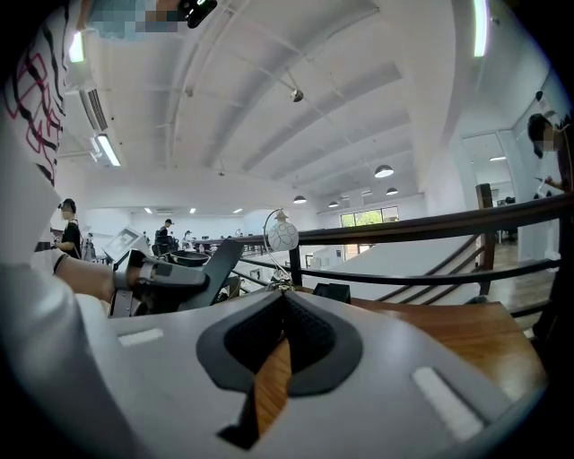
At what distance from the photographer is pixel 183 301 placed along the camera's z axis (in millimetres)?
154

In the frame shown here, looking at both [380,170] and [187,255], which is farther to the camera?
[380,170]

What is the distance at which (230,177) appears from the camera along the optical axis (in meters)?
5.312

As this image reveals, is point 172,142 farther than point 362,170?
No

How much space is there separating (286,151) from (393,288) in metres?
4.954

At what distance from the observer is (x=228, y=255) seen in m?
0.239

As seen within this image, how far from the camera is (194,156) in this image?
12.899ft

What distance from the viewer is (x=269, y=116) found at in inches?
118.63

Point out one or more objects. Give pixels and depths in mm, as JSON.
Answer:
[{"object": "white globe", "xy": [281, 235], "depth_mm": 579}]

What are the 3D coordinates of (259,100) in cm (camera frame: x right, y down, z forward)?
(-54.5, -265.7, 223.3)

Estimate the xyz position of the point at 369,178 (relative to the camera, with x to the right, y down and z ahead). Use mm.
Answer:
(4221, -2385, 5951)

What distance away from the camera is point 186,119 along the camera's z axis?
2.370 meters

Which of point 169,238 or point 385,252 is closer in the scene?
point 385,252

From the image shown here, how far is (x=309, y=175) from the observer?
20.433ft

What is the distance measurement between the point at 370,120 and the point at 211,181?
5.956 meters

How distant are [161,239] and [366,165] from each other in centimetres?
734.2

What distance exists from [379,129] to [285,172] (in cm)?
402.7

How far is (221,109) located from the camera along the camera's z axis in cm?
244.2
